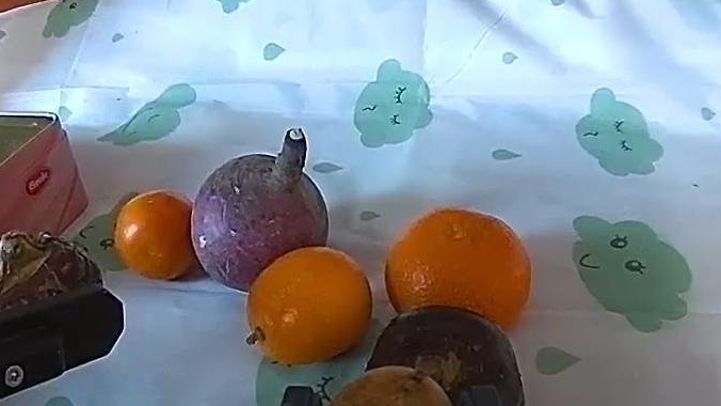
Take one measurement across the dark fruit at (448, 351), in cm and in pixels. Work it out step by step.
Physical size: about 4.1 cm
Endpoints: (388, 325), (522, 385)
Size in the image = sqrt((522 - 388)^2 + (385 - 325)^2) = 147 px
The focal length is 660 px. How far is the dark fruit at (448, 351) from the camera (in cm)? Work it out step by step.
Distance = focal length * physical size / size in the image = 660 * 4.1 / 147 = 18.4 cm
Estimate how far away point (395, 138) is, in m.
0.332
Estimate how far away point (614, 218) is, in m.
0.261
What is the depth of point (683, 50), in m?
0.328
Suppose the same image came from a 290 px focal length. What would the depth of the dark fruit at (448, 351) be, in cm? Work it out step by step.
Distance = focal length * physical size / size in the image = 290 * 4.1 / 147 = 8.1 cm
